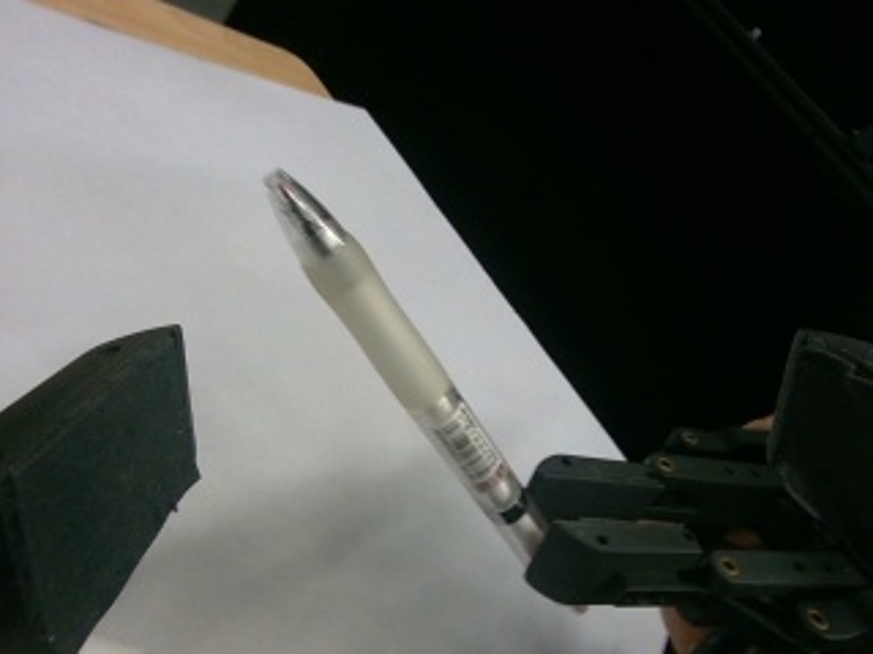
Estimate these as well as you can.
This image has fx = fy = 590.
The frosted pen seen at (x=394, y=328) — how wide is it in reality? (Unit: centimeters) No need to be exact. 1 cm.
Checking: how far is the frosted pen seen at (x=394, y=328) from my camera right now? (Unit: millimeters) 115 mm.
